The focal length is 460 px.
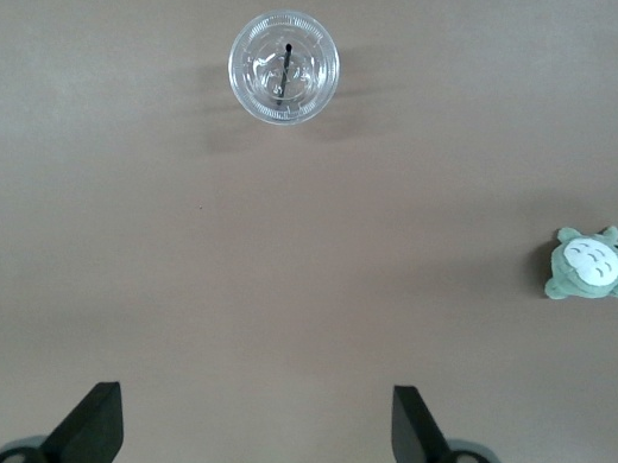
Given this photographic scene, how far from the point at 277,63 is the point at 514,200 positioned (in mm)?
353

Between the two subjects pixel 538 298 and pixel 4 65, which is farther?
pixel 538 298

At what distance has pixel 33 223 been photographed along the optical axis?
57.5cm

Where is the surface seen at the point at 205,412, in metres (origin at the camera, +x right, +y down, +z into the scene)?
(-0.148, 0.257, 0.646)

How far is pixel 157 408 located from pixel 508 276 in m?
0.514

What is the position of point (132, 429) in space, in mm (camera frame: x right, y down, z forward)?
(-253, 284, 648)

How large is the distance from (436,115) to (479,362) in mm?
340

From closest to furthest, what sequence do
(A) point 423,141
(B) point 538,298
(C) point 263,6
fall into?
(C) point 263,6 < (A) point 423,141 < (B) point 538,298

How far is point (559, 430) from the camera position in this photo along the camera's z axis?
66.8 centimetres

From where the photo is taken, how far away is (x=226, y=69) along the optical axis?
0.539 metres

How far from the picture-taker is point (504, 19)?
0.537 meters

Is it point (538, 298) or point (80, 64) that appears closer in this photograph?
point (80, 64)

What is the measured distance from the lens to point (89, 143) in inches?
21.79

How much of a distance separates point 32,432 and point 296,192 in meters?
0.516

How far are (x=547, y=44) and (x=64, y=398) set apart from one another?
30.68 inches

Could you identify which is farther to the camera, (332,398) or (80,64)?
(332,398)

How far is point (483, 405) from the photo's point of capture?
25.82 inches

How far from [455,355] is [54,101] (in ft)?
2.009

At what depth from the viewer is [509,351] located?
0.637 metres

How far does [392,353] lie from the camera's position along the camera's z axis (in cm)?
63.2

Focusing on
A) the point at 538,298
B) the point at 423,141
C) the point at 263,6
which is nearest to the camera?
the point at 263,6

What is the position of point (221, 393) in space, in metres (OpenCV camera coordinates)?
(-0.122, 0.227, 0.639)

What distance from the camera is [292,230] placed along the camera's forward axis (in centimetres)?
58.8
